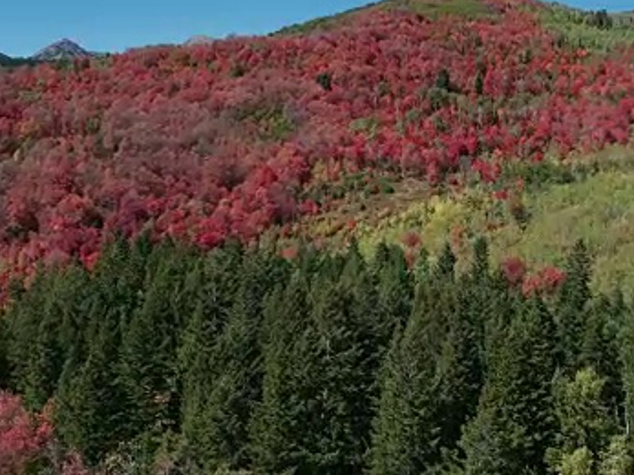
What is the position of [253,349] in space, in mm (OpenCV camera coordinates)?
(-4334, 7662, 68476)

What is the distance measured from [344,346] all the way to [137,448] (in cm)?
1521

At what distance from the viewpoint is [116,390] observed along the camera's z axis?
6883 cm

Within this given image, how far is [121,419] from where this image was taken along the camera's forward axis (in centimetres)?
6845

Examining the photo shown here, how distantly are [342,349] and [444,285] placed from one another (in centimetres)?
1237

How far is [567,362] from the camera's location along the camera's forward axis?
6578 centimetres

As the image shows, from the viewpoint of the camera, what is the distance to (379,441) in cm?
5997

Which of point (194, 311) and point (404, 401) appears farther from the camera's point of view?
point (194, 311)

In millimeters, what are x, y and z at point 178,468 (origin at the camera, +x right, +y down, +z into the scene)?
(-9110, 15212, 66247)

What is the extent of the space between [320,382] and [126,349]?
15.0m

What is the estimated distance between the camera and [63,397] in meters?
68.7

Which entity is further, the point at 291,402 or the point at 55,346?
the point at 55,346

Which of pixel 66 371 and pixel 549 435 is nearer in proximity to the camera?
pixel 549 435

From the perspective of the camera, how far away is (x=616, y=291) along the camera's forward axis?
7495cm

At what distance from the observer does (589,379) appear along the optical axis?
59191 mm

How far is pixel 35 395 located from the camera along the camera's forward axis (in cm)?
7466

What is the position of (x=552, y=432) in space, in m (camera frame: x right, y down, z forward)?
(14.07, 11.63, 59.11)

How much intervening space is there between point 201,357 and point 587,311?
27218mm

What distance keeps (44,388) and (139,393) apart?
10475 mm

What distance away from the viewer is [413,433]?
5826 cm

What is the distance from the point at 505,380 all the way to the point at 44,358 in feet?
117
